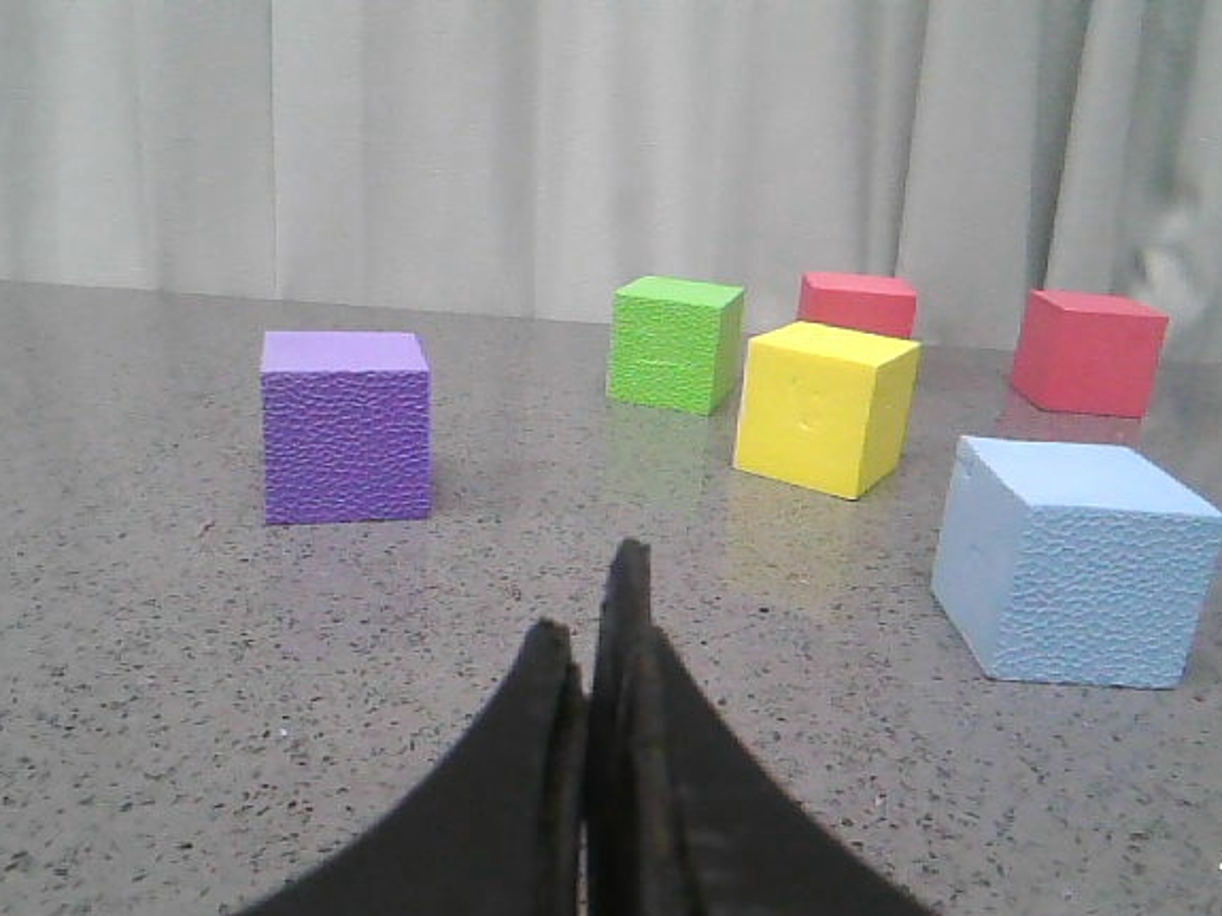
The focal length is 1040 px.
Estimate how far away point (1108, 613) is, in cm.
31.8
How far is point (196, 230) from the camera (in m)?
0.735
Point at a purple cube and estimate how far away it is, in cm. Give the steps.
Position in the image: (343, 394)
Opposite edges: (264, 427), (428, 427)
Apparent span = 428 - 264 = 164 px
Actual span: about 5.8 cm
Distance = focal length * actual span / apparent span = 1040 * 5.8 / 164 = 36.8 cm
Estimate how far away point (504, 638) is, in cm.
32.6
